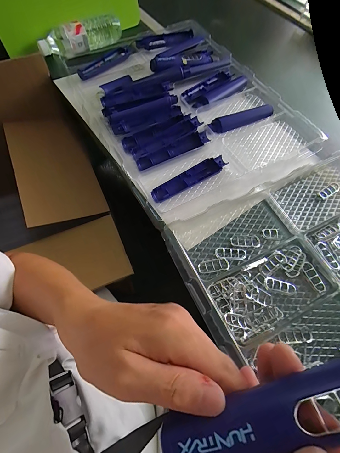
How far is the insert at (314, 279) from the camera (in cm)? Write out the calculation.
Endpoints: (304, 263), (324, 292)
Physical size ≈ 6.0 cm
Apparent size = √((324 − 304)² + (292 − 263)²) = 35 px
Focal length ≈ 240 px
Distance = focal length × physical size ÷ apparent size = 240 × 6.0 ÷ 35 = 41.1 cm
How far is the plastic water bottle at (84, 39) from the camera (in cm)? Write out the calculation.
Endpoints: (39, 50), (120, 23)
Physical size ≈ 24.1 cm
Apparent size = √((120 − 39)² + (50 − 23)²) = 85 px
Distance = focal length × physical size ÷ apparent size = 240 × 24.1 ÷ 85 = 68.0 cm
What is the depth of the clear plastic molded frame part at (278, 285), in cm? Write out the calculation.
Endpoints: (263, 281), (296, 292)
Physical size ≈ 5.7 cm
Apparent size = √((296 − 263)² + (292 − 281)²) = 35 px
Distance = focal length × physical size ÷ apparent size = 240 × 5.7 ÷ 35 = 39.1 cm
